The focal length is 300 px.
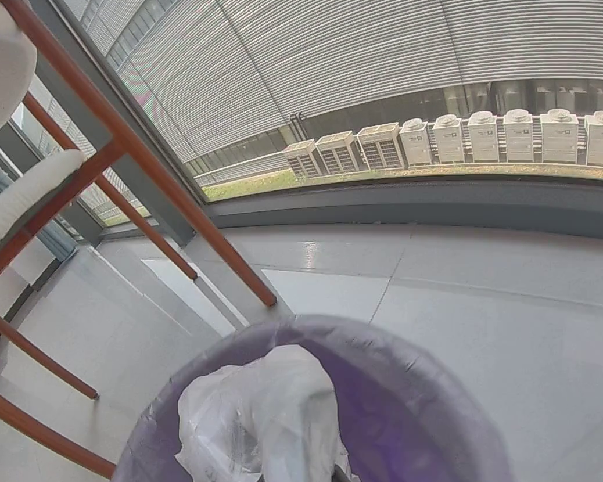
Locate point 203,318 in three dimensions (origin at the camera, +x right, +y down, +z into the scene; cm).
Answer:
(-21.9, 16.5, 63.4)

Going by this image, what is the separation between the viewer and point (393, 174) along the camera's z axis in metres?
0.580

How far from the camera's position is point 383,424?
0.119 metres

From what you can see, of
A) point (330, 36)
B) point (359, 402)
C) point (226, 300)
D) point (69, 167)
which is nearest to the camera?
point (359, 402)

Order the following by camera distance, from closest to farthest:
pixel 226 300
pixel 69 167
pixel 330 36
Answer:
1. pixel 69 167
2. pixel 330 36
3. pixel 226 300

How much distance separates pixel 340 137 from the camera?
23.44 inches

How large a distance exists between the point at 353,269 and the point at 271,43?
1.455 ft

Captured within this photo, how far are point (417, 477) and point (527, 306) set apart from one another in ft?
1.093

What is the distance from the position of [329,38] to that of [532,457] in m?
0.635

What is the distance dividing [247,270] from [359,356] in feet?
1.286

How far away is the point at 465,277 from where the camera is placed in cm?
40.2

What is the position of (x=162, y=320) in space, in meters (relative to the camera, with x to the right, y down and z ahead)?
(-0.360, 0.192, 0.712)

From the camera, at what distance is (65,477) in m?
0.432

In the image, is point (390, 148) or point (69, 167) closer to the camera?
point (69, 167)

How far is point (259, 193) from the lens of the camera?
0.844m

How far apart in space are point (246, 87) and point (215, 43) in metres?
0.113

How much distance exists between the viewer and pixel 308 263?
0.598m

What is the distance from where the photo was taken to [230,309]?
608 millimetres

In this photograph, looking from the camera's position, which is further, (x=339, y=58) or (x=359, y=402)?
(x=339, y=58)

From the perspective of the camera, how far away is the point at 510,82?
0.363m

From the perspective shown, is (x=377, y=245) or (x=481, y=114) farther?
(x=377, y=245)

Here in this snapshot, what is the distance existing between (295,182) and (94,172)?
45.7 centimetres

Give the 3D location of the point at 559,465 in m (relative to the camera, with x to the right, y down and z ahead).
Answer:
(0.255, 0.199, 0.178)
